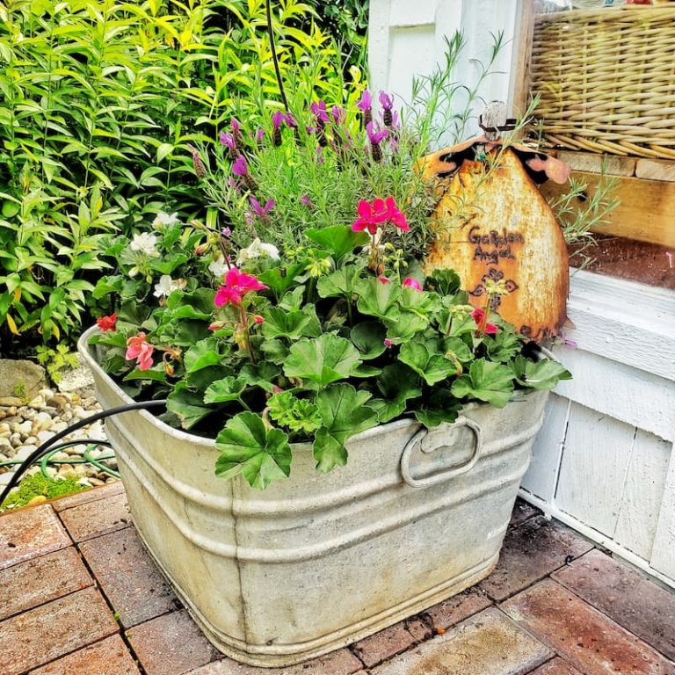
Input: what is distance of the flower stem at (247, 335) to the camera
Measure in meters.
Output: ~1.433 meters
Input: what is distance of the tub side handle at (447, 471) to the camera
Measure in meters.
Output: ~1.501 meters
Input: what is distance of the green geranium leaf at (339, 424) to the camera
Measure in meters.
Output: ~1.340 meters
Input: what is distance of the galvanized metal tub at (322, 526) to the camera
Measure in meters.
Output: ~1.409 meters
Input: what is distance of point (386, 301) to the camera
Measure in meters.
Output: ~1.448 meters
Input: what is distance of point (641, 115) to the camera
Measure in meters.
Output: ~1.675 meters
